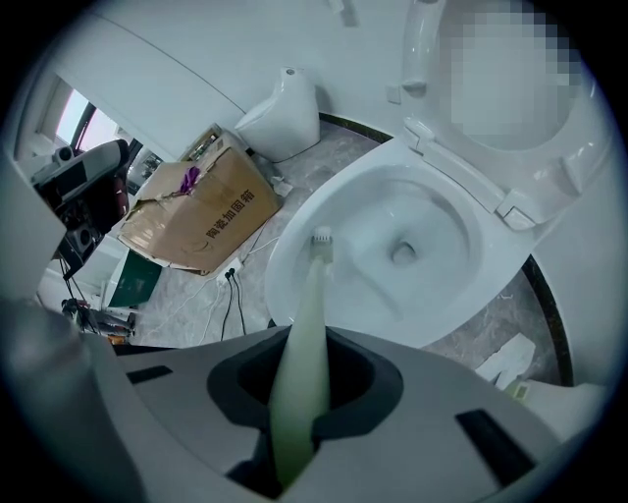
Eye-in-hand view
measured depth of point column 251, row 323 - 28 inches
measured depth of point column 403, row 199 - 14 inches
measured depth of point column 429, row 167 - 9 inches
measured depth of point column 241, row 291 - 32 inches
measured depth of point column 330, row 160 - 36 inches
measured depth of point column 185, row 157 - 31 inches
